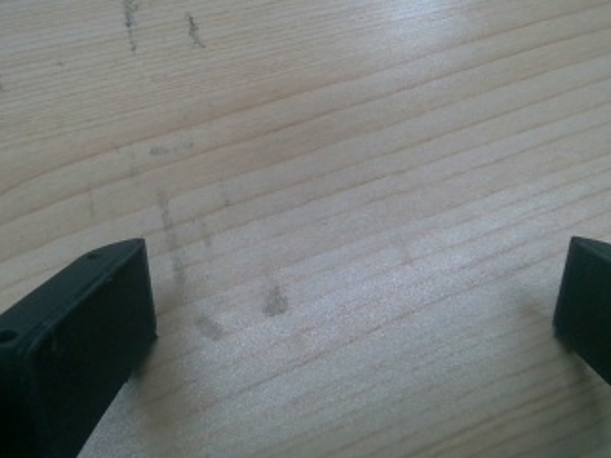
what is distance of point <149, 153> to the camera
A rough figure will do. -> 12cm
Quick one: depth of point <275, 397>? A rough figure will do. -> 9cm
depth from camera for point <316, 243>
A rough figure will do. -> 11cm
